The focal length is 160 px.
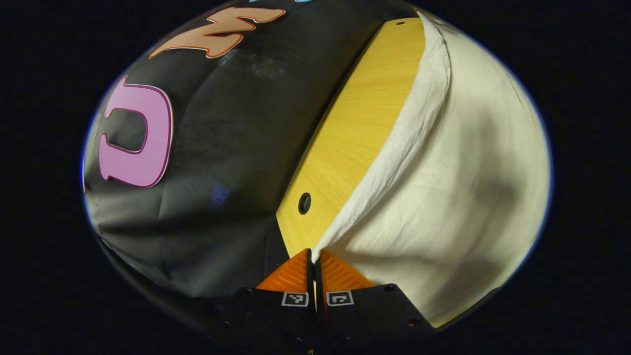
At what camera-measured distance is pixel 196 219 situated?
0.32 meters

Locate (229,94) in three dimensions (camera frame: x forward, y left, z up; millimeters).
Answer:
(246, 178, 205)

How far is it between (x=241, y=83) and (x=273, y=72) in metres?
0.08

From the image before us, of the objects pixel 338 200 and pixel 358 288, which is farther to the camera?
pixel 338 200

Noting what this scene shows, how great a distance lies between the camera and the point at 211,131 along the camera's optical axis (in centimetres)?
26.7

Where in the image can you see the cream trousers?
[458, 187]

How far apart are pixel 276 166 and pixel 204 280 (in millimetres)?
490

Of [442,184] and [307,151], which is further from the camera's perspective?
[307,151]

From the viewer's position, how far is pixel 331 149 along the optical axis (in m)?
0.34

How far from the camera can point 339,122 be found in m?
0.35

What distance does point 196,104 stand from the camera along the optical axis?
8.58 inches

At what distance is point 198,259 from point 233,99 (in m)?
0.49

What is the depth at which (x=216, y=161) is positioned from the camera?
304mm

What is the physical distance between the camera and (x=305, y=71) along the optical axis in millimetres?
298

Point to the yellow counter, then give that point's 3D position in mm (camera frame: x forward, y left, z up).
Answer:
[355, 133], at (292, -79, 106)

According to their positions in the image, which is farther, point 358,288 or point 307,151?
point 307,151

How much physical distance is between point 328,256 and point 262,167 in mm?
319

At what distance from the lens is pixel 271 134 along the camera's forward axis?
0.35m

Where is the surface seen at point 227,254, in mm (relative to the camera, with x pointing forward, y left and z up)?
(373, 262, -248)
